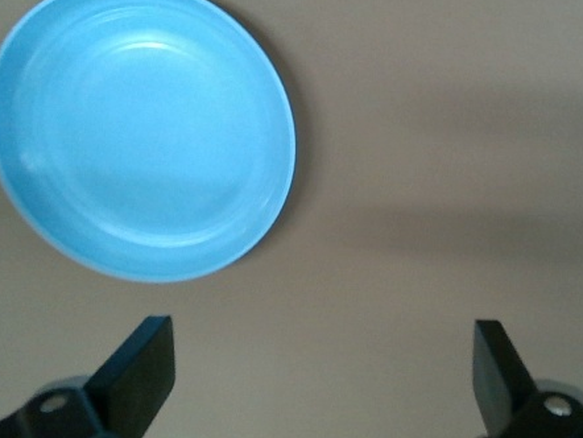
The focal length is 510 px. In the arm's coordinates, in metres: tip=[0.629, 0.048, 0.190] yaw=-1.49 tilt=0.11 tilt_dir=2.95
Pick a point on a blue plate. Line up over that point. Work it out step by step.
Blue plate: at (140, 127)
Going straight down, the gripper lands at: (351, 173)
Offset right in the picture ~ -0.140 m
Offset up in the picture ~ 0.034 m
Picture right, in the arm's axes = (cos(yaw), sin(yaw)) = (cos(-1.49), sin(-1.49)) = (0.081, -0.997)
Picture up, in the arm's axes = (-sin(yaw), cos(yaw)) = (0.997, 0.081)
Move = offset right * picture right + offset up * picture up = -0.140 * (0.081, -0.997) + 0.034 * (0.997, 0.081) = (0.023, 0.142) m
New position = tip + move = (0.629, 0.048) + (0.023, 0.142) = (0.652, 0.190) m
Distance to move = sqrt(0.023**2 + 0.142**2) = 0.144 m
Already lined up (within 0.02 m)? 0.144 >= 0.02, so no
